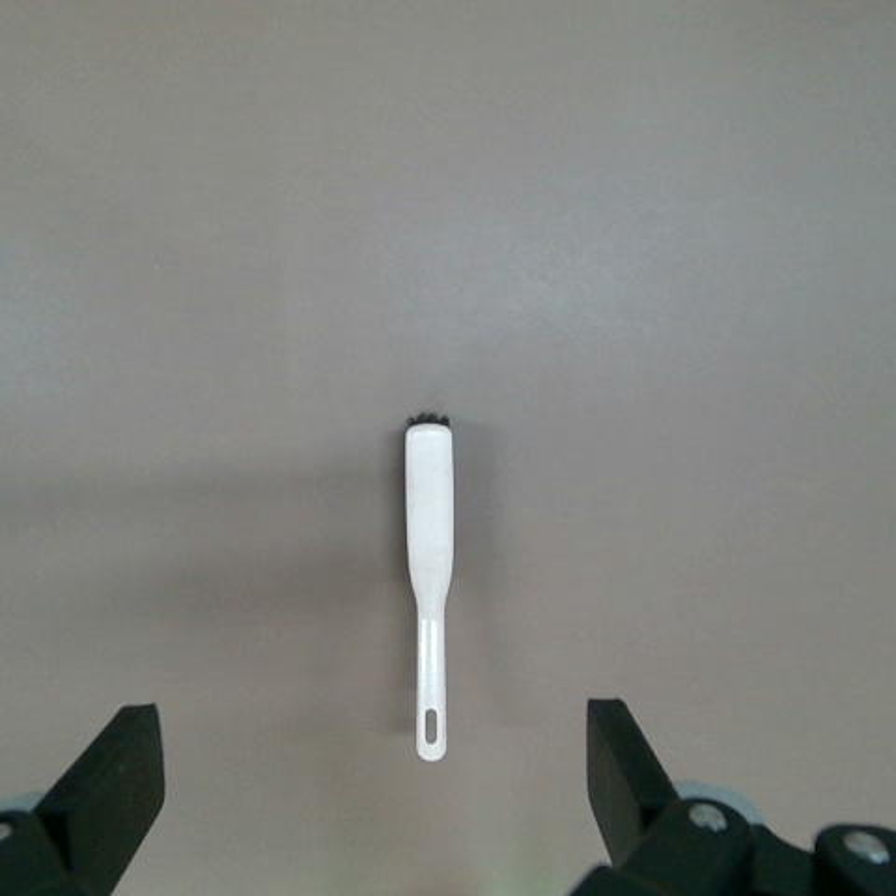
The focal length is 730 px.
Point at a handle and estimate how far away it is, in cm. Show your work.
Position in the image: (432, 658)
Endpoints: (431, 615), (431, 760)
Apparent size = 760 - 615 = 145 px
Actual size ≈ 11.7 cm
Distance = focal length * actual size / apparent size = 730 * 11.7 / 145 = 58.9 cm
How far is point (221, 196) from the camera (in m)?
0.613
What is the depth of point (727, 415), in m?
0.630
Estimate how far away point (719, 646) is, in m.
0.660
